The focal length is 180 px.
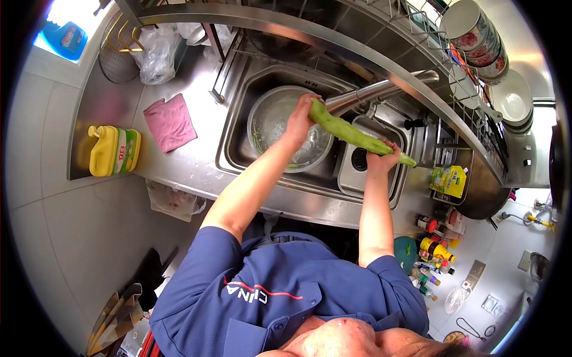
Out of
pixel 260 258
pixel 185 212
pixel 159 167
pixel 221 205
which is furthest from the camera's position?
pixel 185 212

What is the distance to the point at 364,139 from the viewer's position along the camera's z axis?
0.482 meters

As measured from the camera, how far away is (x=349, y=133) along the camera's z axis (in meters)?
0.454

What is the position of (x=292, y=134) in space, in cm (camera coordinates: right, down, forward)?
(1.8, -7.4, 40.6)

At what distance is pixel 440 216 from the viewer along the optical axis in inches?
26.00

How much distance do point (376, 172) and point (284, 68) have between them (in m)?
0.465

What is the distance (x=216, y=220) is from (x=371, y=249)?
1.212 ft

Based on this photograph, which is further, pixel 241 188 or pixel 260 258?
pixel 241 188

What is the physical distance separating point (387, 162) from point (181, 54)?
73.5 centimetres

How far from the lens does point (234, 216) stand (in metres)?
0.348

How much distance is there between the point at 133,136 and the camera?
1.449ft

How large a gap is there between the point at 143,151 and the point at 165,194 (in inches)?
10.14

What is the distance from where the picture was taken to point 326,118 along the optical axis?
0.427m

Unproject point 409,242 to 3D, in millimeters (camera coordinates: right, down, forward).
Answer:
(626, 375, 701)

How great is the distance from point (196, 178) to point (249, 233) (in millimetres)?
297

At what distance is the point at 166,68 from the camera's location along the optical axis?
1.296 ft

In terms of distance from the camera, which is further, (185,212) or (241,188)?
(185,212)

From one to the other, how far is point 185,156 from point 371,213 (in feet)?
1.919

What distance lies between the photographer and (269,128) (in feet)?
2.260

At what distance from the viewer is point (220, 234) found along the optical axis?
28.5cm

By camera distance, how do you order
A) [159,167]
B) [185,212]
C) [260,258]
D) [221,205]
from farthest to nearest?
[185,212] → [159,167] → [221,205] → [260,258]

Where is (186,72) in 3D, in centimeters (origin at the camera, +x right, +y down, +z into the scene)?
(-35.3, -34.2, 52.1)

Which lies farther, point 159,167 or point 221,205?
point 159,167
